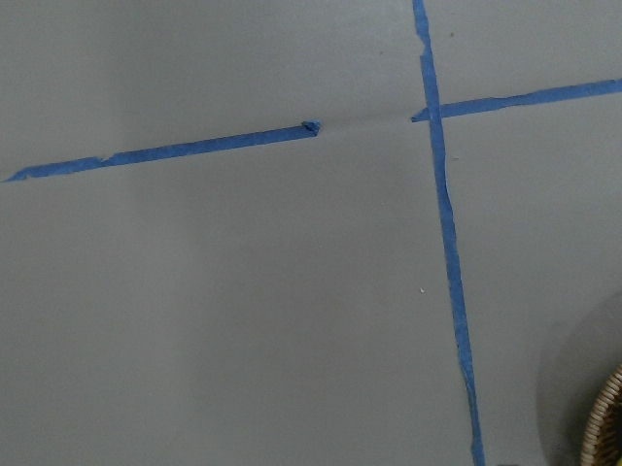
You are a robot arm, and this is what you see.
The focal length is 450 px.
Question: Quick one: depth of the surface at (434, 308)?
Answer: 0.342m

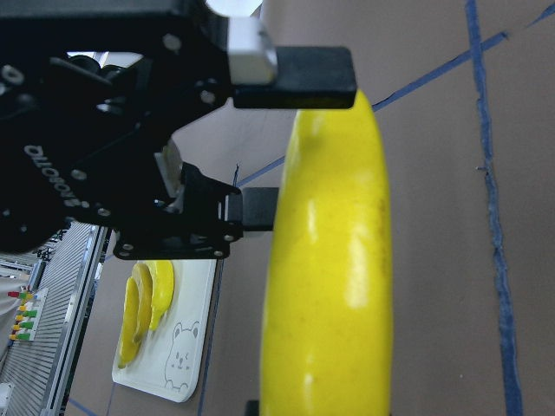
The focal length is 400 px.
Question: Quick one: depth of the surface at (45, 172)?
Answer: 0.147m

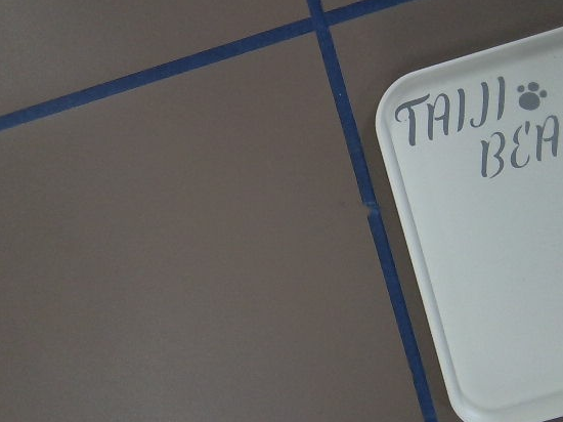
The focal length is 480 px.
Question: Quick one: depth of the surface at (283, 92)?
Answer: 0.338m

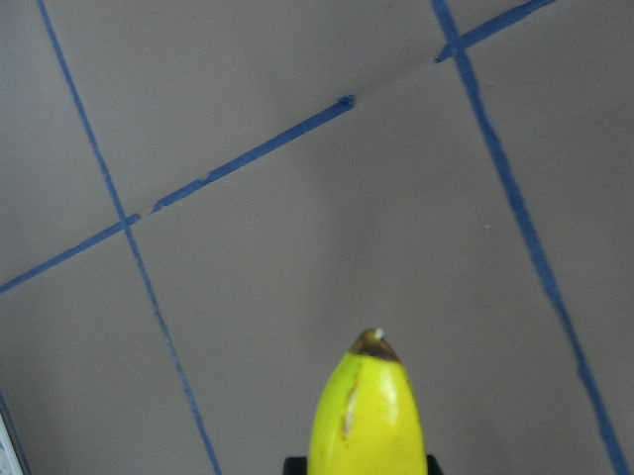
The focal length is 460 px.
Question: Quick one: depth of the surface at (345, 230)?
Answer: 0.401m

